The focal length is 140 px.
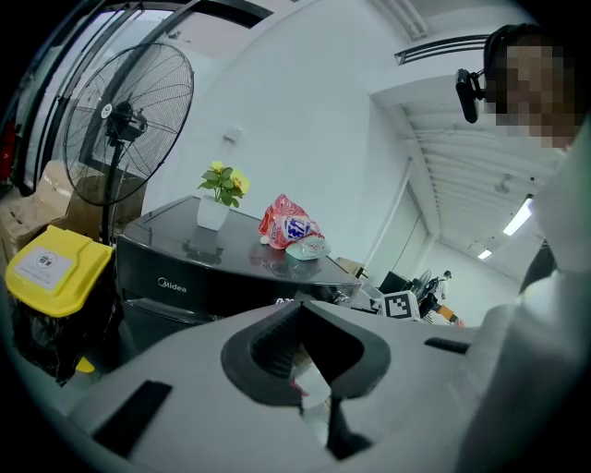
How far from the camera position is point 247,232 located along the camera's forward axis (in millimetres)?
411

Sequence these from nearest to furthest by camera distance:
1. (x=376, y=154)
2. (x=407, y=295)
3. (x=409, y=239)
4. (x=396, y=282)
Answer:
(x=407, y=295) → (x=376, y=154) → (x=396, y=282) → (x=409, y=239)

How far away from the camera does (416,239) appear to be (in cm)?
304.3

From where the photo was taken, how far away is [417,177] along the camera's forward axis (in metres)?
1.848

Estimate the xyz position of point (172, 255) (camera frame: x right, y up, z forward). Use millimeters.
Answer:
(-177, -30, 156)

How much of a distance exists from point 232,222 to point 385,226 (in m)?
1.913

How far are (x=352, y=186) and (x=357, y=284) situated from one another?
3.584ft

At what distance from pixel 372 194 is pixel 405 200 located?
1296mm

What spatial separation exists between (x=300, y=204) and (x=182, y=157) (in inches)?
33.95

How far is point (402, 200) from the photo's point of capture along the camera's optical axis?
203.0 cm

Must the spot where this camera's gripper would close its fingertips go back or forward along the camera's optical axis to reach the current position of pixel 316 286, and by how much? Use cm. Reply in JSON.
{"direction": "forward", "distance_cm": 18.3}

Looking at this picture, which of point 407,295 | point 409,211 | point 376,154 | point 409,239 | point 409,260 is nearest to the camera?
point 407,295

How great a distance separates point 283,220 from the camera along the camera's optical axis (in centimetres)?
40.1

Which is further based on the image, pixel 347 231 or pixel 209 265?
pixel 347 231

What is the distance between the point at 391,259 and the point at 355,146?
244.3 cm

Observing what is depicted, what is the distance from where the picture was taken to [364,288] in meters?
1.630

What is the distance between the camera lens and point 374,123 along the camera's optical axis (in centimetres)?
109.3

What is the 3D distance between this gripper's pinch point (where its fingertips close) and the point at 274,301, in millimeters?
168

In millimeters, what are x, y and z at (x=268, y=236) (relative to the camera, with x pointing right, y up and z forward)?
(-84, -6, 390)

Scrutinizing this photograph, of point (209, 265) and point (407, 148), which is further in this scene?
point (407, 148)

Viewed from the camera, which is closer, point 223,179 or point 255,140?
point 223,179

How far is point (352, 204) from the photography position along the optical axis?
1.329 m

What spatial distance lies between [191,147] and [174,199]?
1.074ft

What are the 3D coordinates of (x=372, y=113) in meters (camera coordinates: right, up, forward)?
(0.753, 1.222, 1.040)

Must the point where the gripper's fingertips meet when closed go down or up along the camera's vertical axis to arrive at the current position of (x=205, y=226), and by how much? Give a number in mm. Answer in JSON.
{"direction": "up", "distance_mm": 70}

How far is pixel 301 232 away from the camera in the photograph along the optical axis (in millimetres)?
386

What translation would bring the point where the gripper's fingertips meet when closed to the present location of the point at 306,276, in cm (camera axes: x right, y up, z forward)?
(1.0, -4.2, 19.1)
